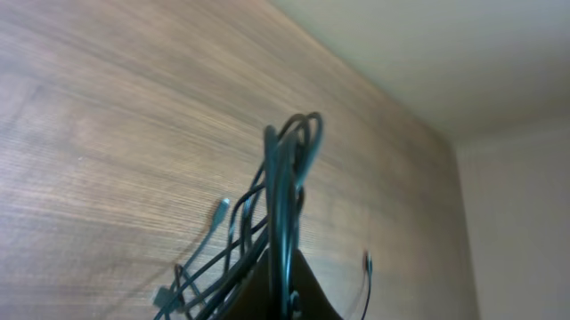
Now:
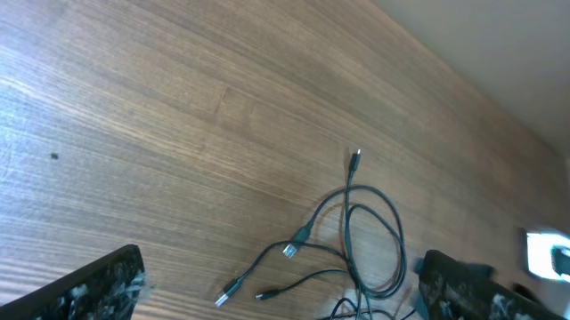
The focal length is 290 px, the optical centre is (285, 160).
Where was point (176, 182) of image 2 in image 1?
out of view
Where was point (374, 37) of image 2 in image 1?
[258, 30]
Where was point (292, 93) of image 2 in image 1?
[147, 93]
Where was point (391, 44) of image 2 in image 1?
[279, 38]
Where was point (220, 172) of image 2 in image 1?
[24, 203]
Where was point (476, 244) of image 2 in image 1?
[381, 242]
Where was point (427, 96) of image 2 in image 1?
[322, 93]
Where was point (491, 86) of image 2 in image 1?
[386, 83]
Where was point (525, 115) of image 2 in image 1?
[419, 110]
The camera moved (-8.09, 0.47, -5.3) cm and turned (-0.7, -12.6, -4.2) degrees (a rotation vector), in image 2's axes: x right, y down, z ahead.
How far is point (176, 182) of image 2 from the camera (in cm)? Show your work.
Same point in image 1: out of view, so can't triangulate
Depth by eye ≈ 29.0 cm
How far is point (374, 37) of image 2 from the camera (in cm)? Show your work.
Same point in image 1: (258, 30)
Lens distortion: small
With the camera's turn undone = (258, 30) rotated by (0.7, 12.6, 4.2) degrees = (332, 25)
Disparity in x = 332 - 374 = -42 px
Pixels from centre = 332 - 285 = 47 px
Depth = (focal length * move right - pixels from centre * move ahead) / disparity = (290 * (-8.09) - 47 * (-5.3)) / (-42) = (-2346.1 - (-249.1)) / (-42) = -2097 / (-42) = 49.9 cm
